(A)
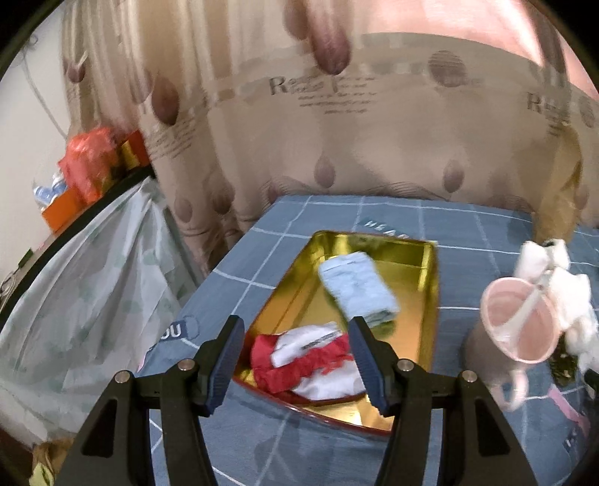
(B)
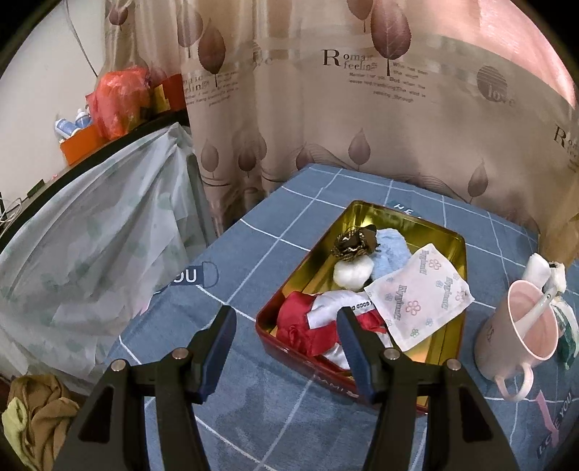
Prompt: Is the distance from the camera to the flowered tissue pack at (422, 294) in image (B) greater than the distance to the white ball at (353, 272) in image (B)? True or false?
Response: false

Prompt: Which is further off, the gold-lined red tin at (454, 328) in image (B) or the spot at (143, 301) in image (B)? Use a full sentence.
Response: From the camera's viewpoint, the farther of the gold-lined red tin at (454, 328) in image (B) and the spot at (143, 301) in image (B) is the spot at (143, 301) in image (B).

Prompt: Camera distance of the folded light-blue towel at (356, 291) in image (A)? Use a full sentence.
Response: Along the camera's viewing axis, the folded light-blue towel at (356, 291) in image (A) is 9.9in out.

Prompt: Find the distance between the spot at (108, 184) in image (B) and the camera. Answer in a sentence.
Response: The camera's distance to the spot at (108, 184) in image (B) comes out to 17.1in.

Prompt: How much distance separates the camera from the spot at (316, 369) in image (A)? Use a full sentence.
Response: The distance from the camera to the spot at (316, 369) in image (A) is 7.8in.

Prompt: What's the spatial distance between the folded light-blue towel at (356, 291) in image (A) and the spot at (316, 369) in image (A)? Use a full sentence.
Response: The straight-line distance between the folded light-blue towel at (356, 291) in image (A) and the spot at (316, 369) in image (A) is 3.9in.

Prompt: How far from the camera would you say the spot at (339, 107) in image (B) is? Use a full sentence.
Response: The spot at (339, 107) in image (B) lies at roughly 16.0in from the camera.

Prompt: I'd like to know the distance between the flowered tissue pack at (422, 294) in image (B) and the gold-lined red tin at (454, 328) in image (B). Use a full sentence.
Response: The distance from the flowered tissue pack at (422, 294) in image (B) to the gold-lined red tin at (454, 328) in image (B) is 2.2in.

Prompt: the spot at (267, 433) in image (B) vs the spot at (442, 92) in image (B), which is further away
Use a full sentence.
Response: Between the spot at (267, 433) in image (B) and the spot at (442, 92) in image (B), the greater distance from the camera belongs to the spot at (442, 92) in image (B).

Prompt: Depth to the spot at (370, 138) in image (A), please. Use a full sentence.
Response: From the look of it, the spot at (370, 138) in image (A) is 15.8in from the camera.

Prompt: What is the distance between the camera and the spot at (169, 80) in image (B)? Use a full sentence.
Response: From the look of it, the spot at (169, 80) in image (B) is 18.7in from the camera.

